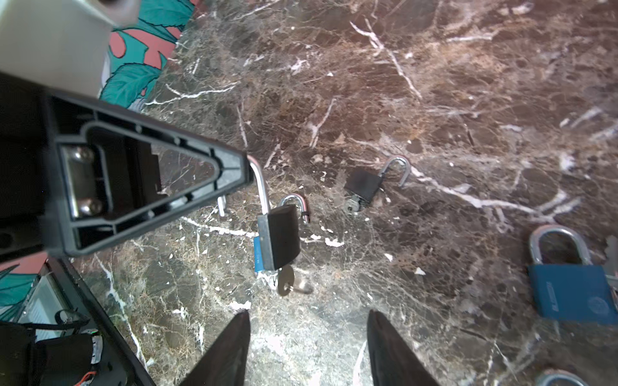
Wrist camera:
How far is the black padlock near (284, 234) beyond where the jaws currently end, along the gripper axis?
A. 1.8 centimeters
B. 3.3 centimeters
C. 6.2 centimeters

B

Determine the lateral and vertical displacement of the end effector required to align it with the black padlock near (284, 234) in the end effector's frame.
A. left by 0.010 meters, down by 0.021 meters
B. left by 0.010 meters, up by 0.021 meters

B

